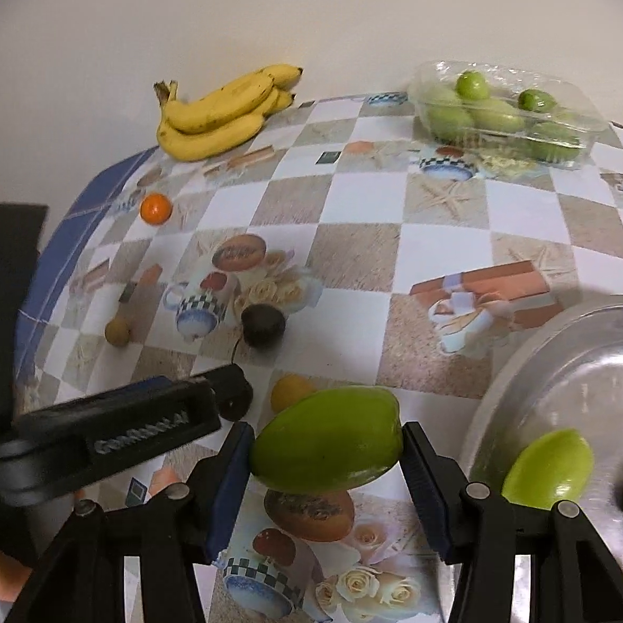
Does the green mango surpass 20mm in width? Answer: yep
Tell me which of the green mango and the steel plate sits nearer to the lens. Answer: the green mango
Judging from the image, how far is the steel plate at x=590, y=363 from the green mango at x=328, y=445? Answer: 163mm
